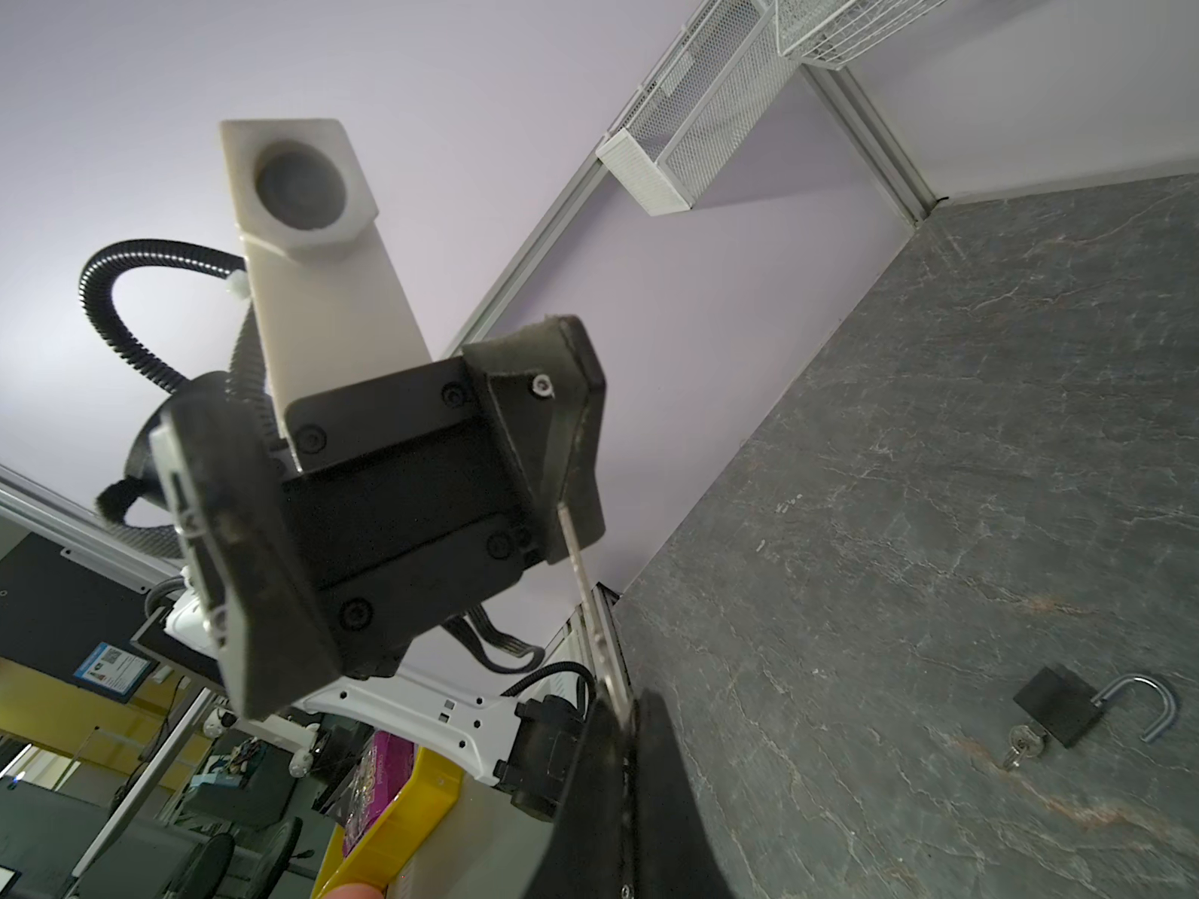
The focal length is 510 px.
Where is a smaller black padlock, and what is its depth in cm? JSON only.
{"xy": [1055, 698], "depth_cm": 30.0}
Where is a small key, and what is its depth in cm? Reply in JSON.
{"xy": [1025, 742], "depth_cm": 30.5}
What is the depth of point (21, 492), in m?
0.62
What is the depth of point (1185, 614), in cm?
28.5
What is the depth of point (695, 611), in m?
0.61
